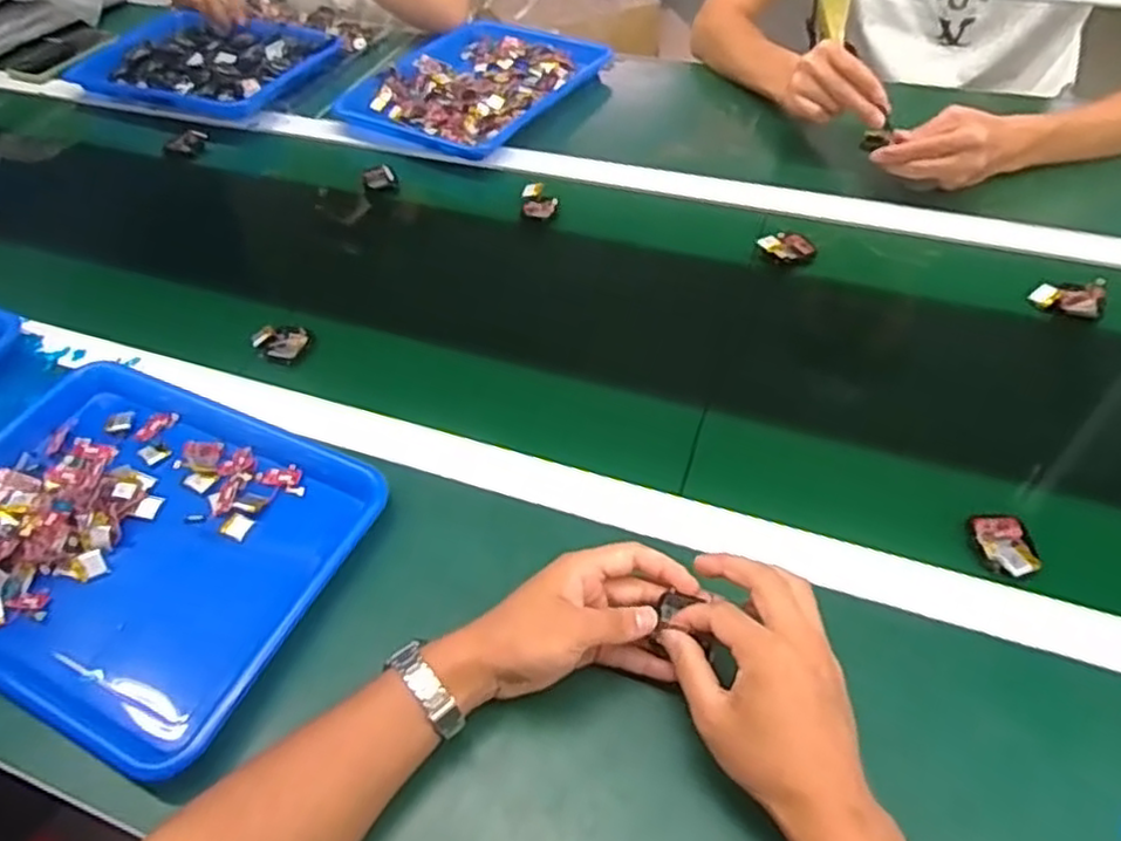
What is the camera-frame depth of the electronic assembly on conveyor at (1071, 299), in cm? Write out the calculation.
Opposite edges: (1026, 299), (1106, 299)
True size across the view ≈ 7.2 cm
Size in pixels = 1106 - 1026 = 80 px
Focal length ≈ 780 px
Depth = focal length · true size / size in pixels = 780 · 7.2 / 80 = 70.2 cm
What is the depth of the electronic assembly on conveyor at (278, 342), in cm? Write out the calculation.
Opposite edges: (250, 341), (312, 341)
True size across the view ≈ 5.9 cm
Size in pixels = 312 - 250 = 62 px
Depth = focal length · true size / size in pixels = 780 · 5.9 / 62 = 74.2 cm
